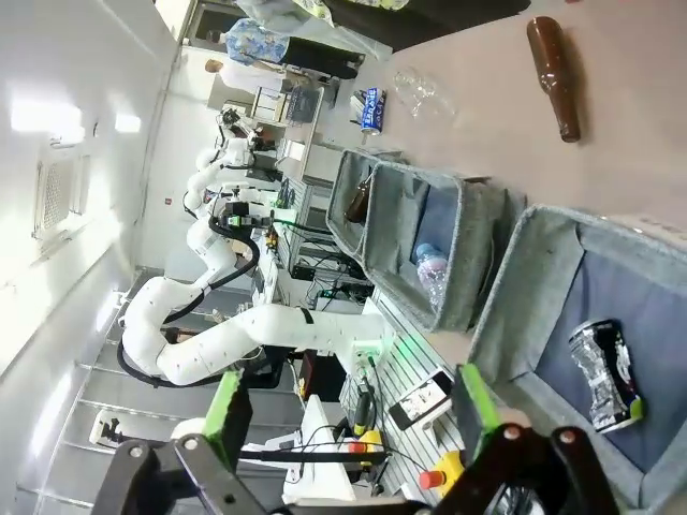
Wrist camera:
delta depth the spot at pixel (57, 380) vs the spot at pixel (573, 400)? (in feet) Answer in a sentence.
The depth of the spot at pixel (57, 380) exceeds that of the spot at pixel (573, 400) by 7.8 feet.
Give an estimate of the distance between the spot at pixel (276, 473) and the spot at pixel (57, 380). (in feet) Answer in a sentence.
Going straight from the spot at pixel (276, 473) to the spot at pixel (57, 380) covers 7.1 feet.
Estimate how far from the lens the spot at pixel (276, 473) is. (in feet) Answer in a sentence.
The distance between the lens and the spot at pixel (276, 473) is 9.8 feet.
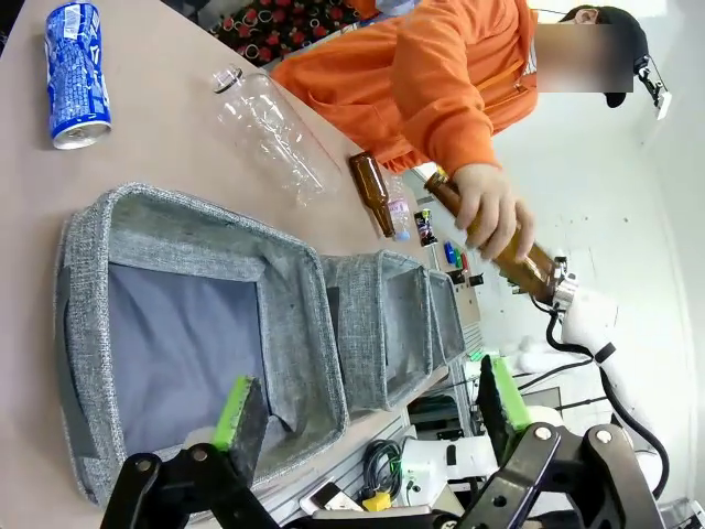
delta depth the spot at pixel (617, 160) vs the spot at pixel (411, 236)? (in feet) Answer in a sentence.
The depth of the spot at pixel (617, 160) exceeds that of the spot at pixel (411, 236) by 6.1 feet.
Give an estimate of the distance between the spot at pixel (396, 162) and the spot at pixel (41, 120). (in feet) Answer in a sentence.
Going straight from the spot at pixel (396, 162) to the spot at pixel (41, 120) covers 3.0 feet.
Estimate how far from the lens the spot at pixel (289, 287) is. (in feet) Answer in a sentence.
The distance between the lens and the spot at pixel (289, 287) is 1.5 feet.
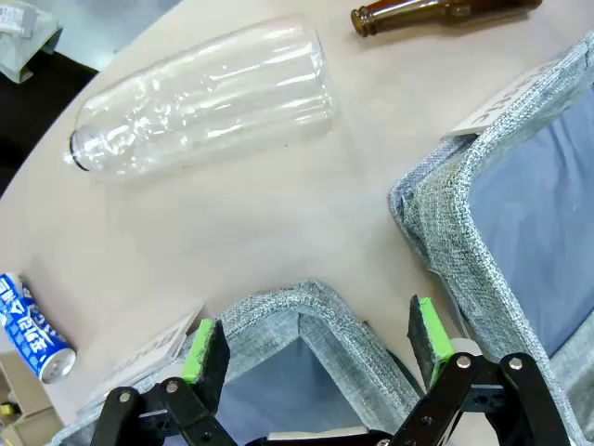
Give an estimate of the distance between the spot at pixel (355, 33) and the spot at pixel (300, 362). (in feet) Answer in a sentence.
Going straight from the spot at pixel (355, 33) to the spot at pixel (300, 362) covers 0.9 feet.
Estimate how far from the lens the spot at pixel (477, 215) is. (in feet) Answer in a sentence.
The distance between the lens and the spot at pixel (477, 215) is 0.7 feet.
